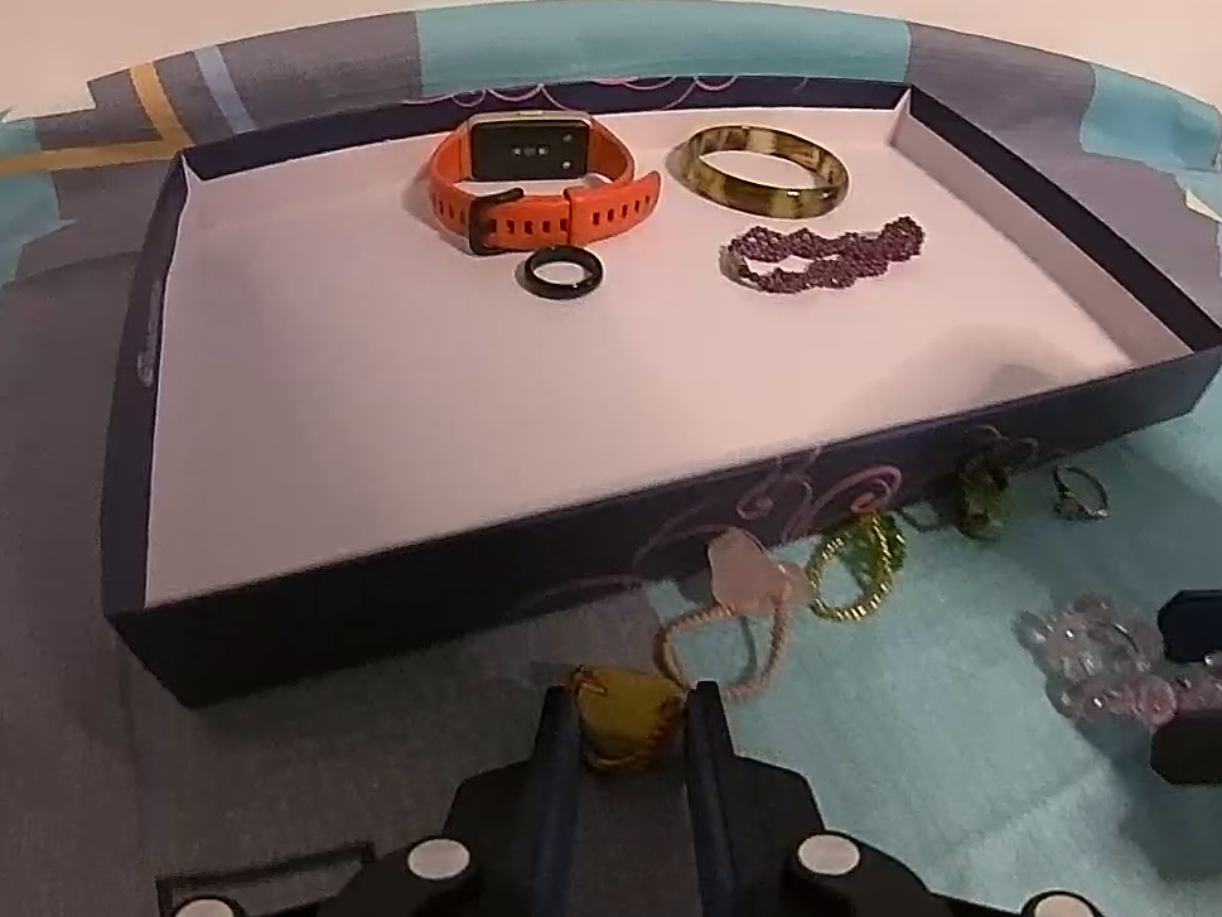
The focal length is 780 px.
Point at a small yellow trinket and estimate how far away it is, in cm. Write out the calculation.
Position in the image: (631, 714)
Edges: (625, 669), (625, 770)
Span in pixels = 770 − 669 = 101 px
Real span ≈ 1.7 cm
Distance from the camera = focal length × real span ÷ span in pixels = 780 × 1.7 ÷ 101 = 13.1 cm
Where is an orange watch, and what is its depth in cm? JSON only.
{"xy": [546, 145], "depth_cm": 23.9}
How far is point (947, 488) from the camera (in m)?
0.17
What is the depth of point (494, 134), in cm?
23.3
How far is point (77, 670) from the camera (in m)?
0.12
